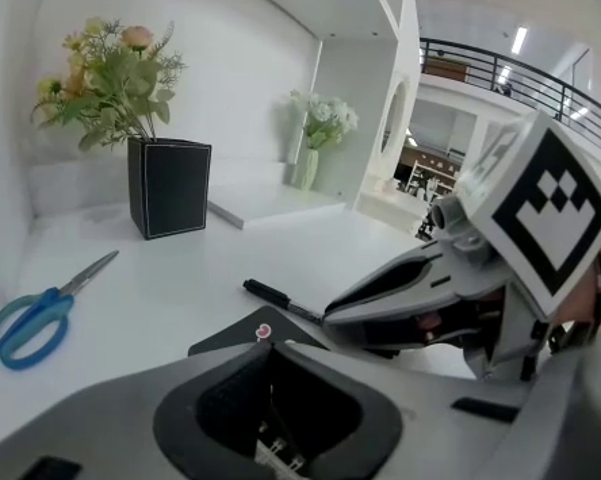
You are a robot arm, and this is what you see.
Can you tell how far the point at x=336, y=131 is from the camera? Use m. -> 0.510 metres
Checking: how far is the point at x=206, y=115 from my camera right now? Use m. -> 0.372 metres
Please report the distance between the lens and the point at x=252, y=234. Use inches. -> 11.8 inches
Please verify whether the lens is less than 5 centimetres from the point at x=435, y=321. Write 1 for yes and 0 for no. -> 0
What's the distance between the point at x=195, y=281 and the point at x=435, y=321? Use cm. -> 19.3 centimetres
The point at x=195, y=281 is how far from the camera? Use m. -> 0.177 metres
